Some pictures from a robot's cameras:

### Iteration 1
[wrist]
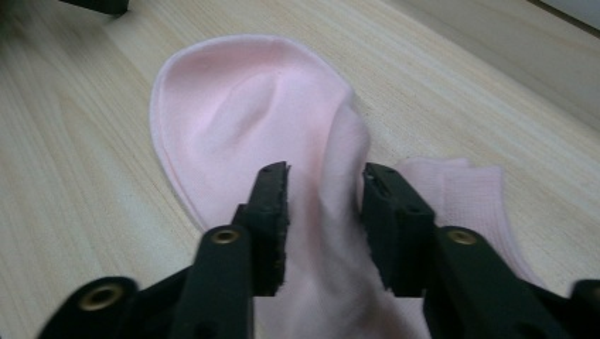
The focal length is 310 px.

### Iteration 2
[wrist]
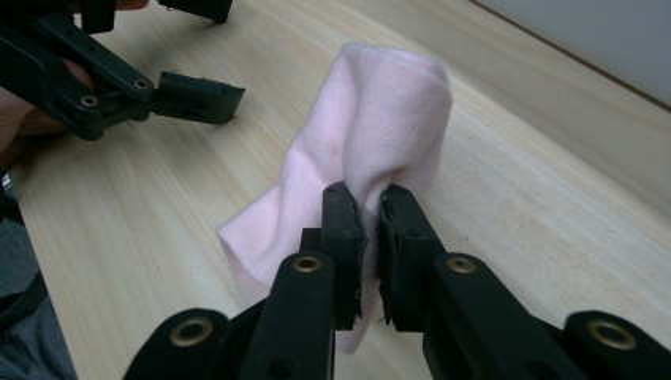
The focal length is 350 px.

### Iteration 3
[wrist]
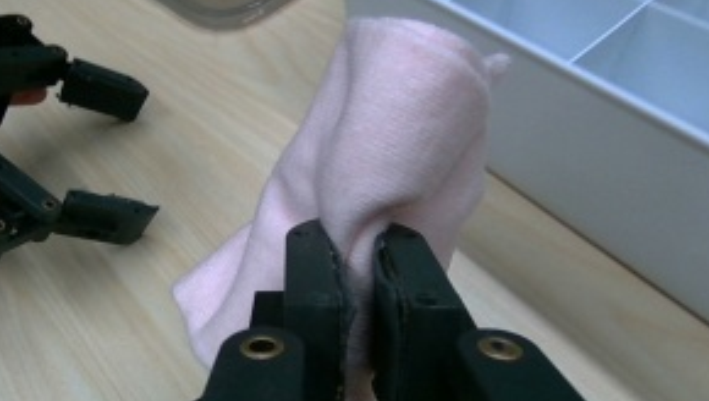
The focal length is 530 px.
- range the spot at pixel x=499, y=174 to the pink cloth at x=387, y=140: 175 millimeters
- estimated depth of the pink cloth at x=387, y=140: 86 millimeters
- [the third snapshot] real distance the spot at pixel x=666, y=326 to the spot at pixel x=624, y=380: 29 millimeters
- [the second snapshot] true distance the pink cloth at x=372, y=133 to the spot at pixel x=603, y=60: 134 millimeters
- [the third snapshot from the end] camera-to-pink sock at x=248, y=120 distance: 120 millimeters
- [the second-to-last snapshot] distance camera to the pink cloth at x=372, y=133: 87 millimeters
